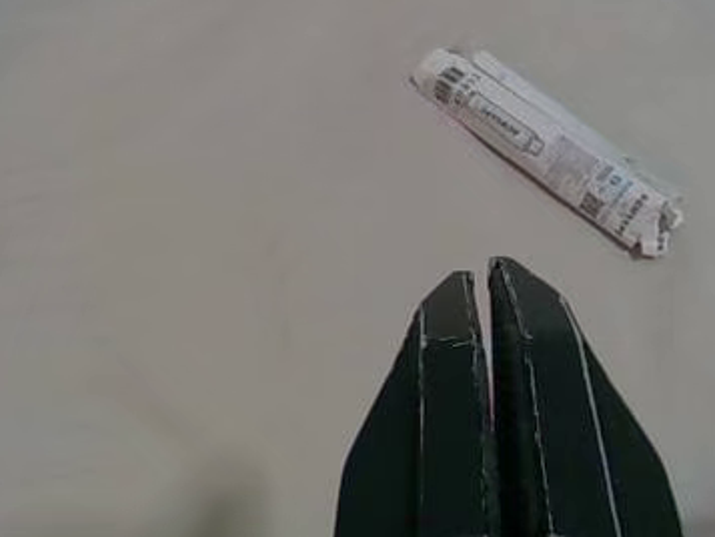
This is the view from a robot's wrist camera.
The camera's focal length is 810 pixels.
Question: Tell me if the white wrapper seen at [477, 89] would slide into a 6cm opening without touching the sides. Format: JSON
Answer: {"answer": true}

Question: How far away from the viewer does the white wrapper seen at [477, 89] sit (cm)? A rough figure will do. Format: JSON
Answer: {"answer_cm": 39}

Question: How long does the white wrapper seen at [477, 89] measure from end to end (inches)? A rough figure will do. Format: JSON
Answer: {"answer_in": 6}

